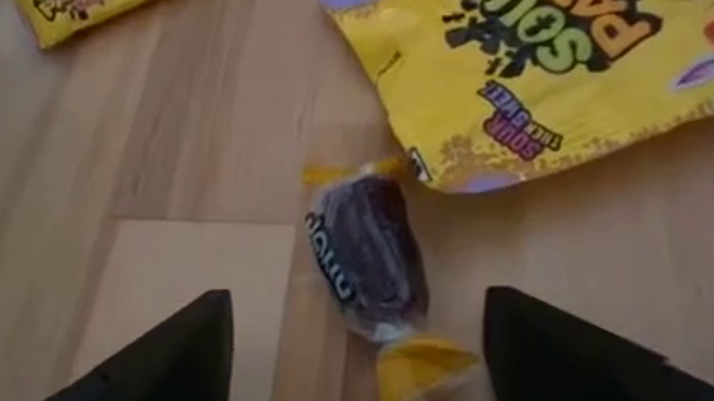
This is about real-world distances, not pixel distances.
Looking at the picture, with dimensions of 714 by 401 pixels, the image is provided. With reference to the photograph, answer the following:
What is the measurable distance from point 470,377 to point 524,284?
2.1cm

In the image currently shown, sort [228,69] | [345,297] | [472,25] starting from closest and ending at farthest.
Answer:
[345,297] → [472,25] → [228,69]

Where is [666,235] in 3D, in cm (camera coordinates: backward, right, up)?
(-11.7, 5.7, -0.7)

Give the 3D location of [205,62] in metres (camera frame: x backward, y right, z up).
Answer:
(-0.152, -0.039, 0.035)

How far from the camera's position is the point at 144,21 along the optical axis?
162 millimetres

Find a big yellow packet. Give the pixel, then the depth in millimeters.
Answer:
[591,28], 122 millimeters

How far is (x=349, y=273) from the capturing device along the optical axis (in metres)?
0.109

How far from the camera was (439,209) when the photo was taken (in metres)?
0.125

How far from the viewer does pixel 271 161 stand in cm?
13.6

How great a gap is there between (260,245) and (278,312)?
1.6 centimetres

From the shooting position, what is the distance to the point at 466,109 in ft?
0.391

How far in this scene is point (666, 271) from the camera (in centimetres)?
11.4

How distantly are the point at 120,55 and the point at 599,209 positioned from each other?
0.123 m

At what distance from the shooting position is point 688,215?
11.9 centimetres

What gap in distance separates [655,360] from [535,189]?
51 millimetres

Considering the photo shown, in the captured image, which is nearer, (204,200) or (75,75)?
(204,200)

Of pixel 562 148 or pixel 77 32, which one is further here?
pixel 77 32

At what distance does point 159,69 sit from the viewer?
0.153 m
